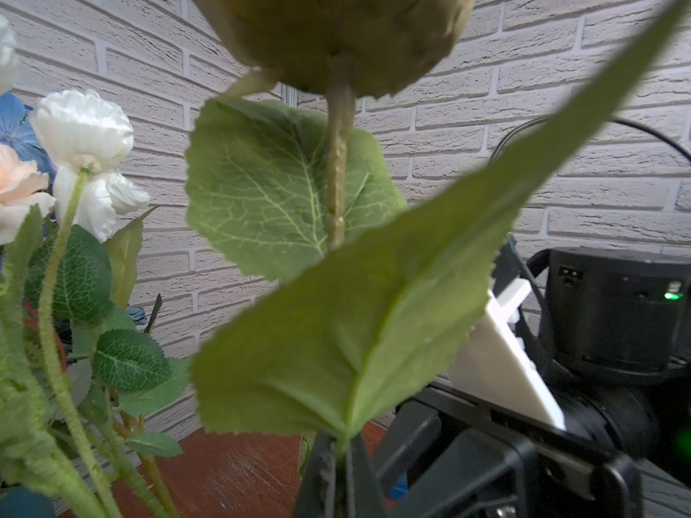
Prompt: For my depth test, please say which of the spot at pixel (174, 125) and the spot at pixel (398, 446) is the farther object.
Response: spot at pixel (174, 125)

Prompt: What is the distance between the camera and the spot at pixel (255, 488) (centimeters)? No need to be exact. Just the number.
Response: 53

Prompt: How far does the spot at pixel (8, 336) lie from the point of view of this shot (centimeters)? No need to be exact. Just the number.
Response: 12

